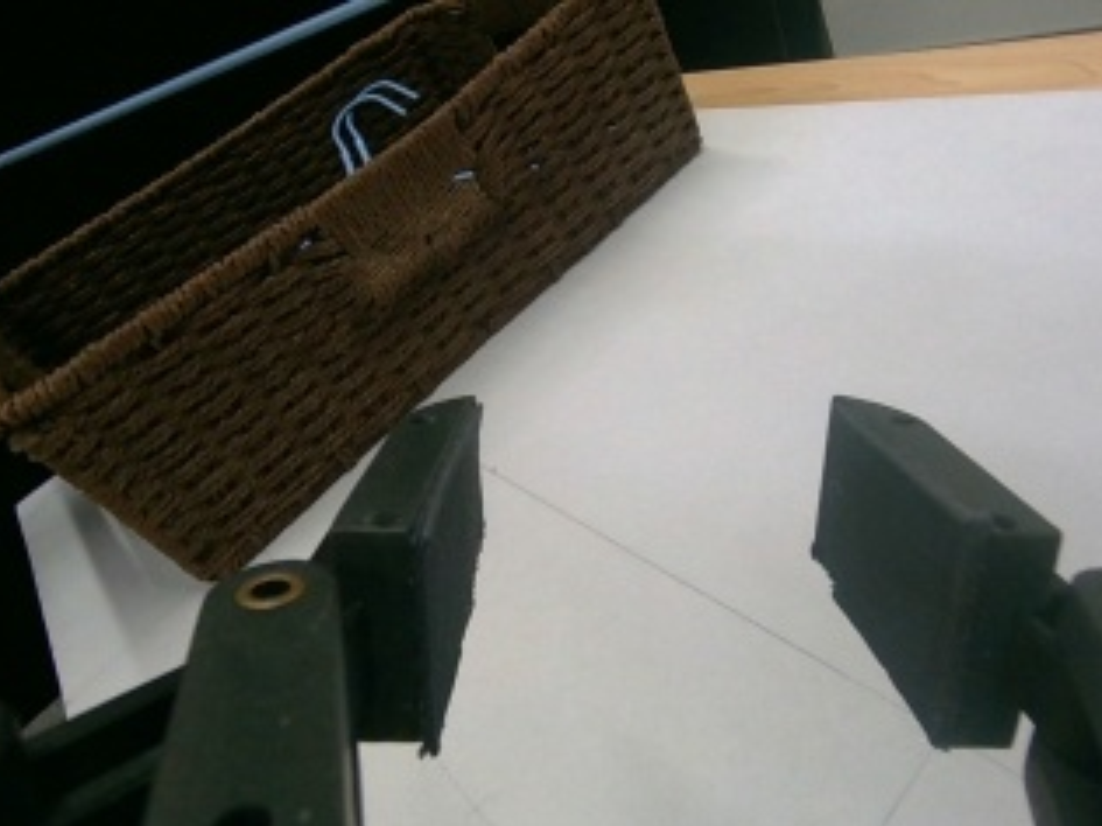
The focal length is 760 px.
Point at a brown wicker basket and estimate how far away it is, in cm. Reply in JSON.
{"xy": [211, 344], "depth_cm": 32.2}
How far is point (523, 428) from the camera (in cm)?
34.3
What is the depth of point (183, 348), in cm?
31.4
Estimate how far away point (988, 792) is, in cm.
17.0
